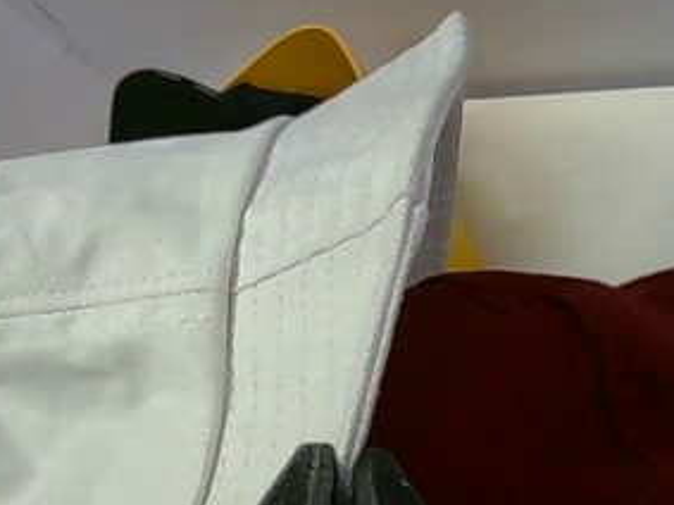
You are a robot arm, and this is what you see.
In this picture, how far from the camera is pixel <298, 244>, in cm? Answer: 17.7 cm
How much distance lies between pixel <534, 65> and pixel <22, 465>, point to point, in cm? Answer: 44.8 cm
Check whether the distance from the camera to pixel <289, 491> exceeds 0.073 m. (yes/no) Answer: Yes
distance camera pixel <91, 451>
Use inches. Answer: 7.7 in
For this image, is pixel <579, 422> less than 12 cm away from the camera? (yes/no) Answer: No
